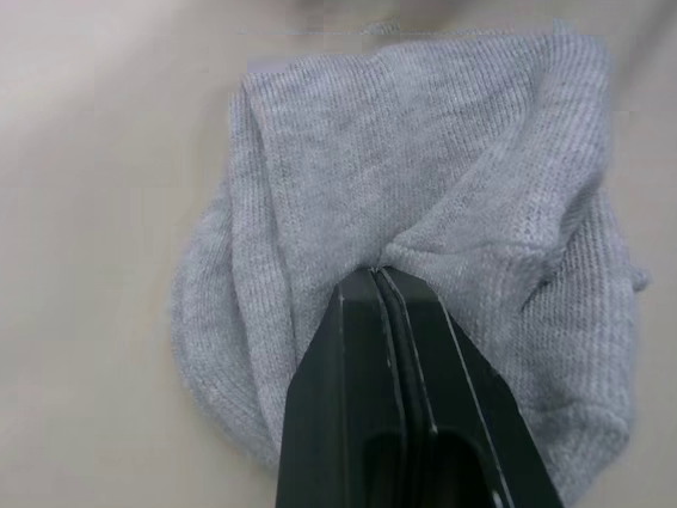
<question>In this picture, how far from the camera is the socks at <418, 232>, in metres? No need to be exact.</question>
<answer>It's 0.10 metres away.</answer>
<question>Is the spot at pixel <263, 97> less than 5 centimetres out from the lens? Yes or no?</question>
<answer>No.</answer>
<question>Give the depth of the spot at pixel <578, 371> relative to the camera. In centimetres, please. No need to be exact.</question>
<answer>7 centimetres, roughly.</answer>
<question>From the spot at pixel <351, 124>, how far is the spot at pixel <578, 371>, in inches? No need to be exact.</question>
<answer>I get 3 inches.</answer>
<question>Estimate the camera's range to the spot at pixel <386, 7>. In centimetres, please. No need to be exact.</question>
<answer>The depth is 14 centimetres.</answer>
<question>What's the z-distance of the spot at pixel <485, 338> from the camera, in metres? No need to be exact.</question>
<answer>About 0.08 metres from the camera.</answer>
